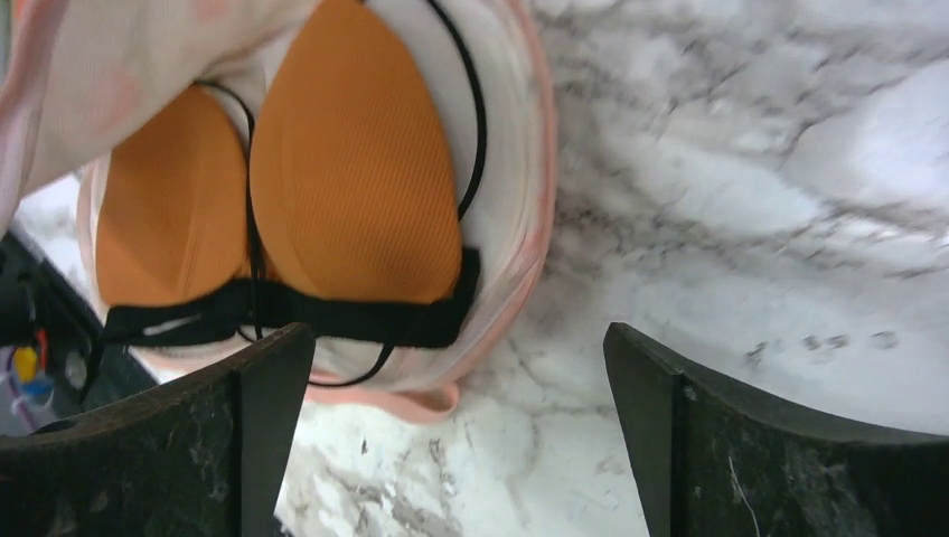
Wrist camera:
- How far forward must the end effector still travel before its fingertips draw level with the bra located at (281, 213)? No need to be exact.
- 7 cm
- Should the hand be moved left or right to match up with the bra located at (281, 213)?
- left
